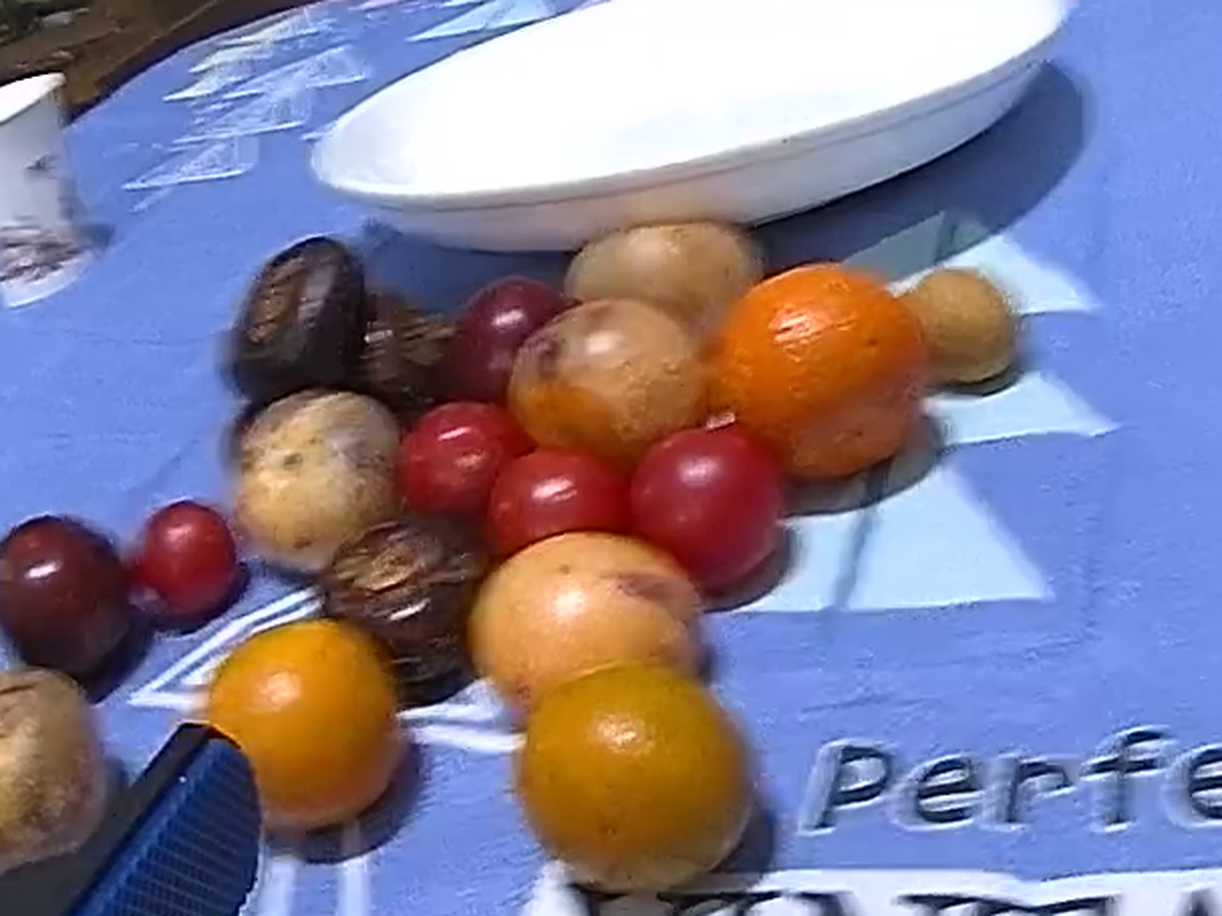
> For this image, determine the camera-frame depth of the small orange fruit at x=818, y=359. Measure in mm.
248mm
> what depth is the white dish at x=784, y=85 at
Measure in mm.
461mm
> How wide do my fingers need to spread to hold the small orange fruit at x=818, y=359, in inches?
1.8in
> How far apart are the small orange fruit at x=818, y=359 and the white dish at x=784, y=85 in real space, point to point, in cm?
23.9cm
